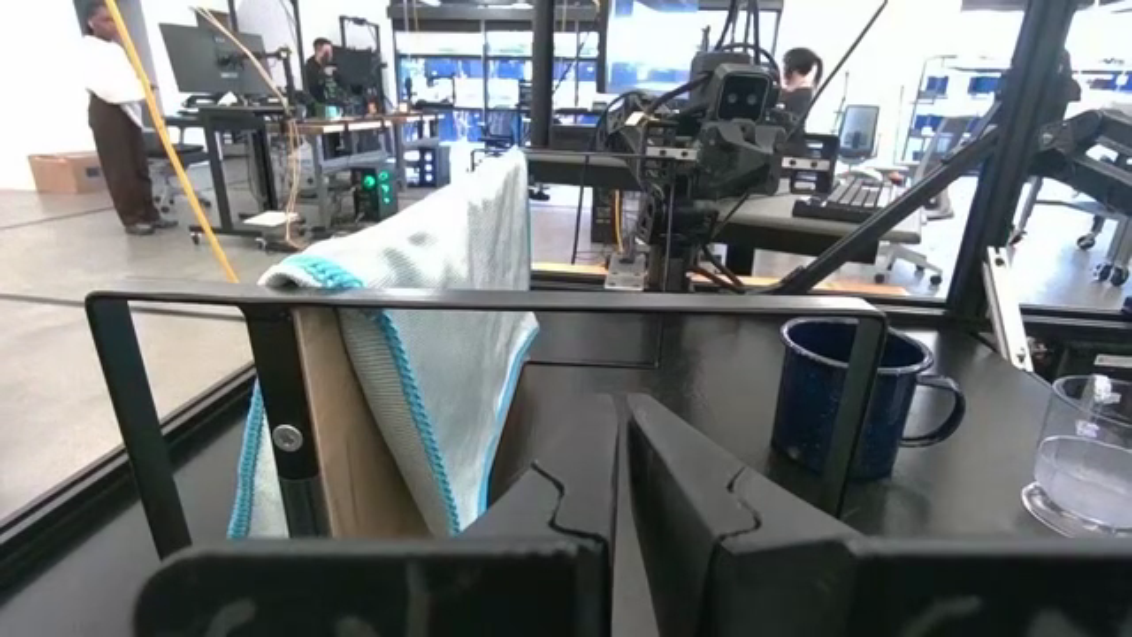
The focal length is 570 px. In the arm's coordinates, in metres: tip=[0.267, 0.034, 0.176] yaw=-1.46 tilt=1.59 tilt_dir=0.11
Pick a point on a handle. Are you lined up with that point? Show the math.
Handle: pixel (917, 441)
Going straight down, the gripper lands: below the image
Offset right in the image ≈ 0.258 m
Offset up in the image ≈ 0.284 m
Image right, in the arm's axes = (cos(yaw), sin(yaw)) = (cos(-1.46), sin(-1.46)) = (0.111, -0.994)
Image up, in the arm's axes = (-sin(yaw), cos(yaw)) = (0.994, 0.111)
Move = offset right × image right + offset up × image up = 0.258 × (0.111, -0.994) + 0.284 × (0.994, 0.111) = (0.311, -0.225) m
Target = tip + move = (0.267, 0.034) + (0.311, -0.225) = (0.578, -0.191) m
Distance to move = √(0.311² + (-0.225)²) = 0.384 m
Lined up (within 0.02 m)? 0.384 ≥ 0.02, so no
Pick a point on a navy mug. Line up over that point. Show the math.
Navy mug: pixel (807, 409)
Going straight down, the gripper lands: below the image
Offset right in the image ≈ 0.162 m
Offset up in the image ≈ 0.268 m
Image right, in the arm's axes = (cos(yaw), sin(yaw)) = (cos(-1.46), sin(-1.46)) = (0.111, -0.994)
Image up, in the arm's axes = (-sin(yaw), cos(yaw)) = (0.994, 0.111)
Move = offset right × image right + offset up × image up = 0.162 × (0.111, -0.994) + 0.268 × (0.994, 0.111) = (0.284, -0.131) m
Target = tip + move = (0.267, 0.034) + (0.284, -0.131) = (0.551, -0.097) m
Distance to move = √(0.284² + (-0.131)²) = 0.313 m
Lined up to begin with (within 0.02 m)? 0.313 ≥ 0.02, so no
